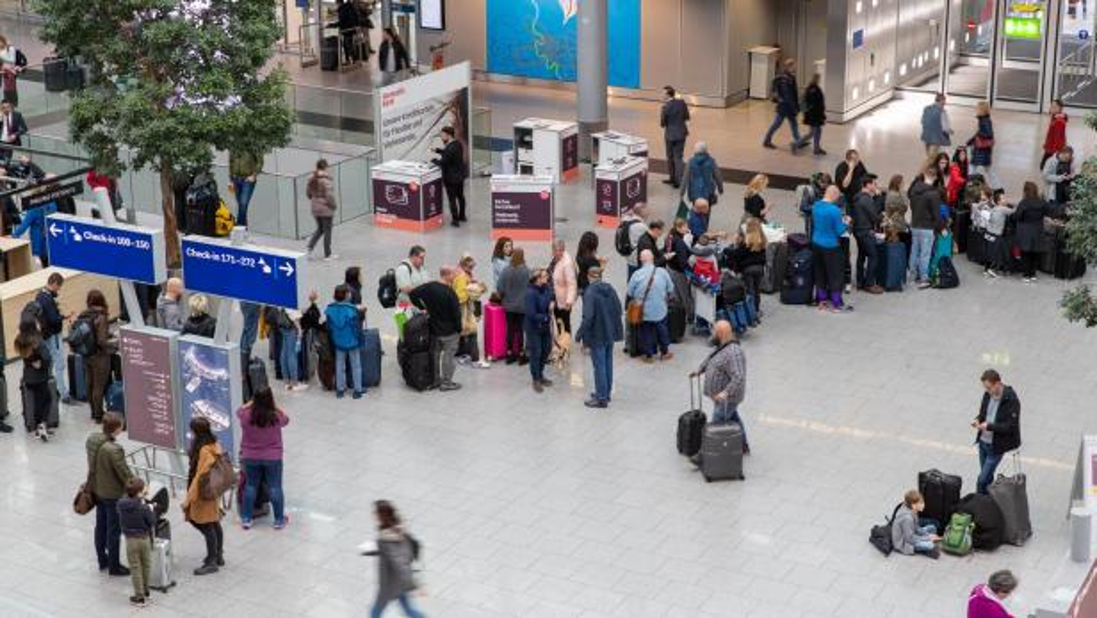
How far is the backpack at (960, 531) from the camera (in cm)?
1503.9
